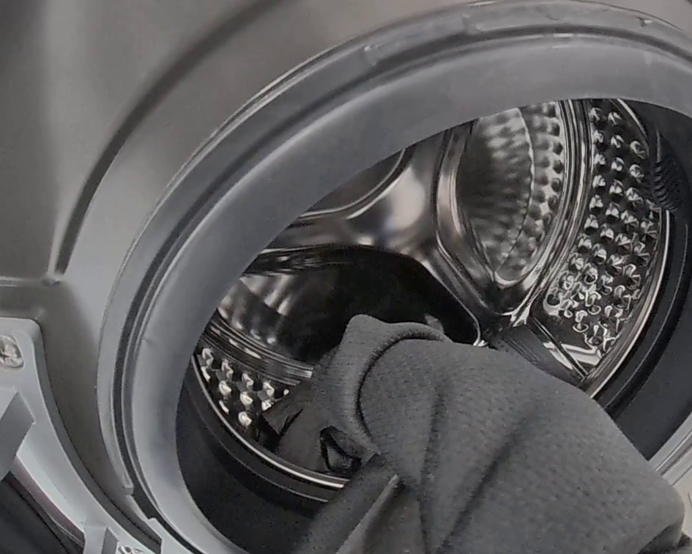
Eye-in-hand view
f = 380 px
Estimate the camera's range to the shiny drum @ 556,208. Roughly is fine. 43 centimetres
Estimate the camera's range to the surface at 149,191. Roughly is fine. 8 centimetres
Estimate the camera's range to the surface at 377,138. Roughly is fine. 7 centimetres
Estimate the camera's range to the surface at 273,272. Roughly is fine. 43 centimetres
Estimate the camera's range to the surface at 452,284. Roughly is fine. 44 centimetres
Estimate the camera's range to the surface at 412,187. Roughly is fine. 37 centimetres
